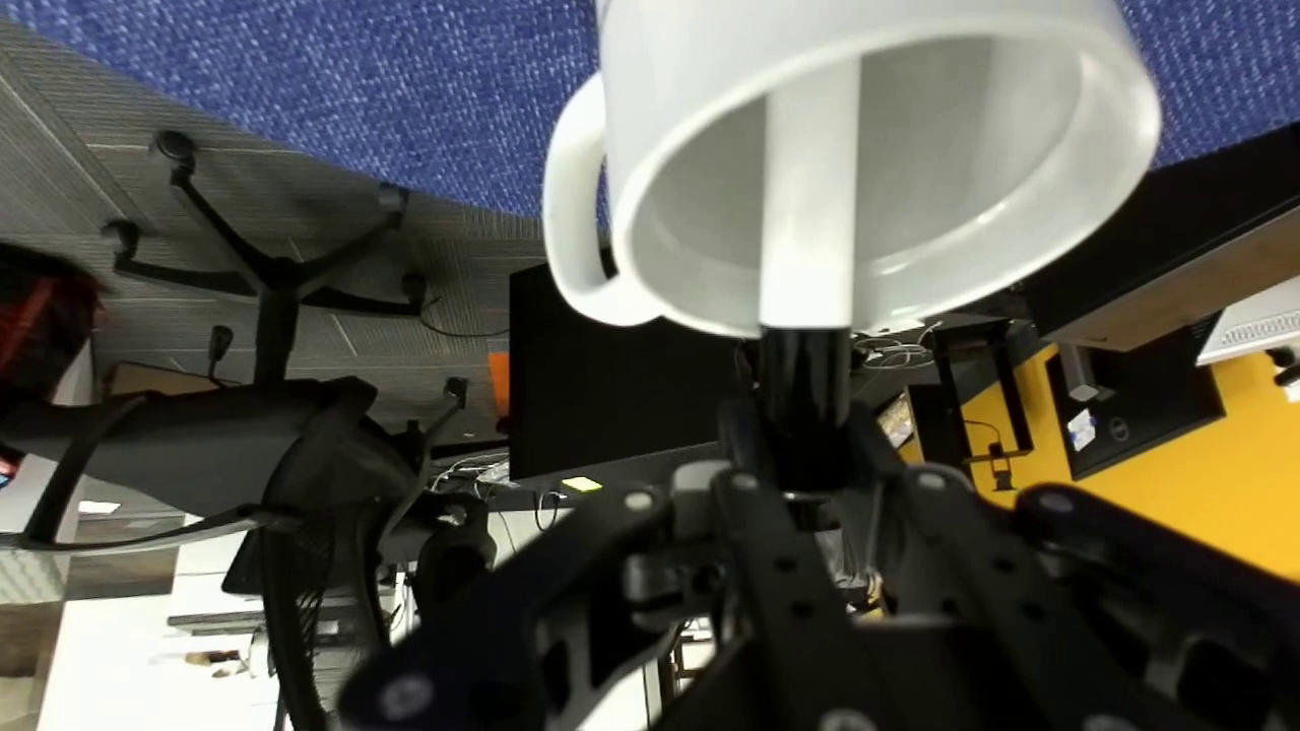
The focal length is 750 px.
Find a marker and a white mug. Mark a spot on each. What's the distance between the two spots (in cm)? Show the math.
Marker: pixel (809, 202), depth ~ 14.0 cm
White mug: pixel (712, 62), depth ~ 10.2 cm
Gap across the image ~ 2.4 cm
Depth gap = 14.0 - 10.2 = 3.8 cm
Distance = sqrt(gap across the image**2 + depth gap**2) = sqrt(2.4**2 + 3.8**2) = 4.5 cm
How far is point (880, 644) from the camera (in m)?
0.09
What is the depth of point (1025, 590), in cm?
9.3
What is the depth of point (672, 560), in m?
0.12
